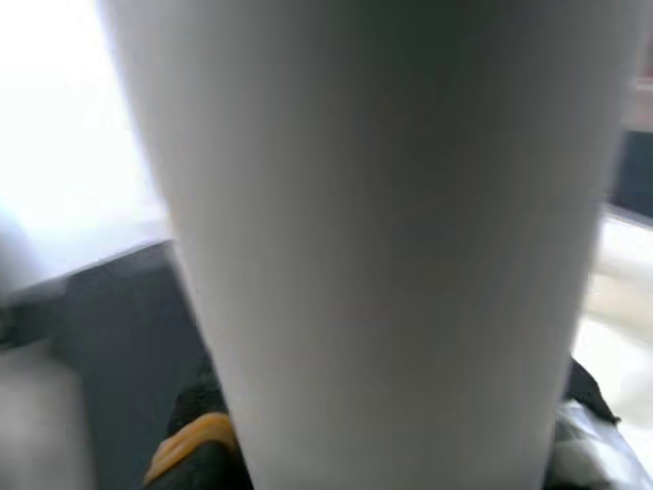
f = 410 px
* **pixel (459, 40) camera range:** 3.9 cm
* **pixel (179, 428)-pixel (514, 139) closer to camera:** Pixel (514, 139)
* **depth of pixel (353, 449):** 6.1 cm
* **pixel (455, 440) camera range:** 6.0 cm
* **pixel (180, 97) camera range:** 4.6 cm
* **pixel (179, 428) ↔ pixel (353, 449) distance:** 2.9 cm
* **pixel (336, 436) distance from viewpoint:** 6.0 cm
